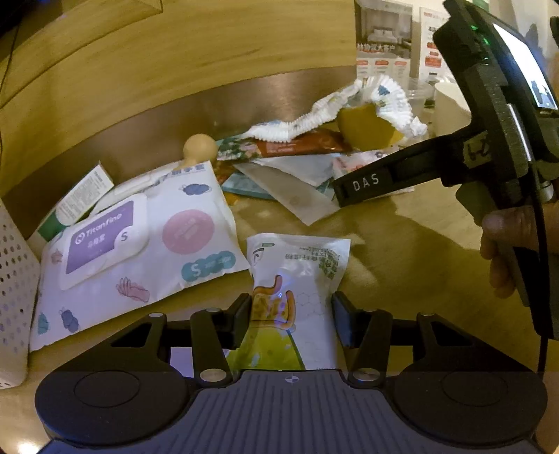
### Next: the white sachet @ (297, 265) or the surface at (361, 250), which is closer to the camera?
1) the surface at (361, 250) 2) the white sachet @ (297, 265)
2

### What distance is the surface at (65, 220) from the camera at?
1) 800 mm 2) 246 mm 3) 444 mm 4) 1443 mm
2

### So how far away from us is the surface at (391, 123) in this picture?
1) 332 mm 2) 217 mm
2

### How far into the scene is the surface at (475, 239), counting from the camera?
1) 389 mm 2) 187 mm
2

### How far is the surface at (230, 259) from me, looking through this camera?
1) 183 mm 2) 329 mm
1

### Depth estimate for the surface at (207, 383), please.
1) 35 mm 2) 57 mm 3) 94 mm
2

### Let me check the distance from the white sachet @ (297, 265) to the surface at (391, 123).
1) 166 mm 2) 98 mm 3) 58 mm
1

